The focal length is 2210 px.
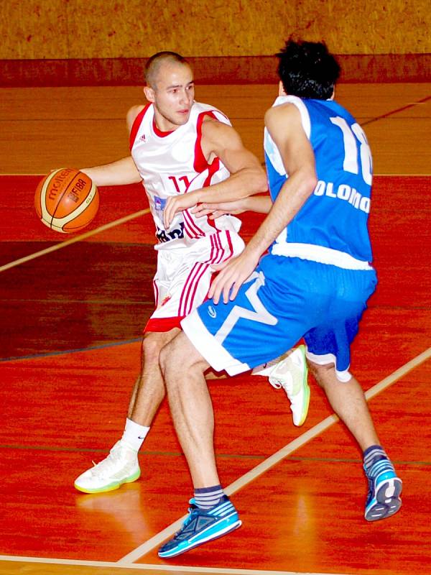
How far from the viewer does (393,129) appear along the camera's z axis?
83.6 ft

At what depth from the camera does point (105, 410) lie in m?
9.86

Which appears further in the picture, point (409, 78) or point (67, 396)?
point (409, 78)

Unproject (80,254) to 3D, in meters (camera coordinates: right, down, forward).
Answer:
(-0.97, -0.23, 15.85)

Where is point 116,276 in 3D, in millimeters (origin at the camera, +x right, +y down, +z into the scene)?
(-652, -73, 14479)

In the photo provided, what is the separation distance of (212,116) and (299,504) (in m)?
1.97

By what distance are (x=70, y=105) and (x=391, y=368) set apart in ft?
68.5

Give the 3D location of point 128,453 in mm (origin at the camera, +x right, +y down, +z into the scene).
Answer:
(-324, 622, 8252)

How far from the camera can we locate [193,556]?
275 inches

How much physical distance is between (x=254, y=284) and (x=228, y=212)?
135 cm

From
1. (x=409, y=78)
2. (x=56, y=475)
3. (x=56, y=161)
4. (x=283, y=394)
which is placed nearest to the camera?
(x=56, y=475)

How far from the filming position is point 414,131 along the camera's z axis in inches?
994

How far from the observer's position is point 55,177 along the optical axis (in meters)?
9.71

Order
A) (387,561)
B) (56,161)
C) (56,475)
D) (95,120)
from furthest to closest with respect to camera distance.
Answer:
1. (95,120)
2. (56,161)
3. (56,475)
4. (387,561)

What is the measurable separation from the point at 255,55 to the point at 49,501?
32.7m

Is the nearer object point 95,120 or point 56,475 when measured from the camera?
point 56,475

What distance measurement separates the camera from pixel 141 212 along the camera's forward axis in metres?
18.5

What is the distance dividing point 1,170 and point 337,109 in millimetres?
15174

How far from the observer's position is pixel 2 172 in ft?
72.2

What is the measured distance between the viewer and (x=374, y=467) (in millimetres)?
7257

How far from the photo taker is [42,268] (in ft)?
49.3

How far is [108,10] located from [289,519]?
107ft

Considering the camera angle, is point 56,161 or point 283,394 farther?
point 56,161
